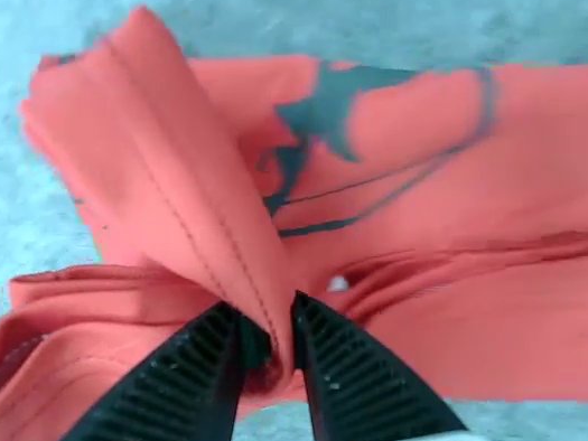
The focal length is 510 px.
Operator: What distance separates pixel (542,194) from the camera?
Robot: Around 154 millimeters.
Operator: What's the distance to pixel (258,31) from the camera position?
Robot: Around 161 millimeters.
Operator: Could you estimate how far pixel (326,138) is from the camera?
Robot: Around 153 millimeters.
Operator: Tell me the distance from the viewpoint to pixel (273,66).
Robot: Around 151 millimeters.
Operator: How far is pixel (542,194) from pixel (326,138)?
Robot: Around 67 millimeters.
Operator: How far is pixel (390,429) located from pixel (579,112)?
Robot: Around 115 millimeters.
Operator: How far into the scene is pixel (579,112), counting from the camera?
Robot: Around 149 millimeters.
